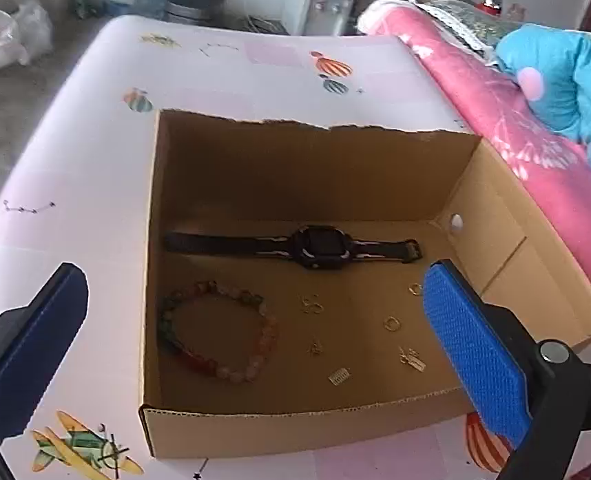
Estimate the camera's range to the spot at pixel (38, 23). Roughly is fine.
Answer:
Approximately 120 centimetres
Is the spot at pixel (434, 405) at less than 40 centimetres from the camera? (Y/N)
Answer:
Y
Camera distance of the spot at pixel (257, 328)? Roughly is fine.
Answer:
Approximately 31 centimetres
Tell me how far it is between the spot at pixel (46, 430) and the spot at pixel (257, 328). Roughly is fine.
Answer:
Approximately 17 centimetres
